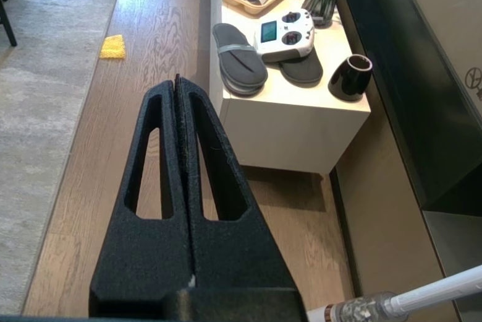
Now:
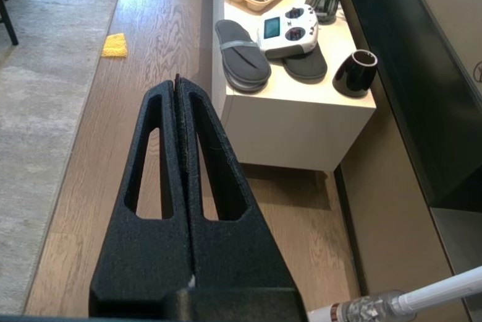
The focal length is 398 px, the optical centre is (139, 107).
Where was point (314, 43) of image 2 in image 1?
[310, 47]
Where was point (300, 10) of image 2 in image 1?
[297, 15]
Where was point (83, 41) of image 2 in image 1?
[82, 43]
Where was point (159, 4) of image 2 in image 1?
[157, 6]
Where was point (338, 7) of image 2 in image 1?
[335, 11]
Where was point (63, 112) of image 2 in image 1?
[62, 113]
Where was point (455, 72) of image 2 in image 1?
[447, 77]
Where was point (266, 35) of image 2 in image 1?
[262, 39]
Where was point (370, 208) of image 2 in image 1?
[364, 211]
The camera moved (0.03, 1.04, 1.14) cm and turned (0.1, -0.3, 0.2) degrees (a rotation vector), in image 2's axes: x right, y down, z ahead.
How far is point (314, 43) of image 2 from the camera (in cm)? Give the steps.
Same point in image 1: (310, 47)
Lens distortion: small
With the camera's turn undone = (310, 47) rotated by (-0.1, 0.3, -0.2) degrees = (312, 47)
Parallax in y = 47 − 43 = 4 px, too small to triangulate
Depth ≈ 108.7 cm
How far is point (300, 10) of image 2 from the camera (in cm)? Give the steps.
Same point in image 1: (297, 15)
Lens distortion: small
With the camera's turn undone = (297, 15) rotated by (-0.1, 0.3, -0.2) degrees = (299, 15)
Parallax in y = 15 − 10 = 5 px, too small to triangulate
Depth ≈ 114.5 cm
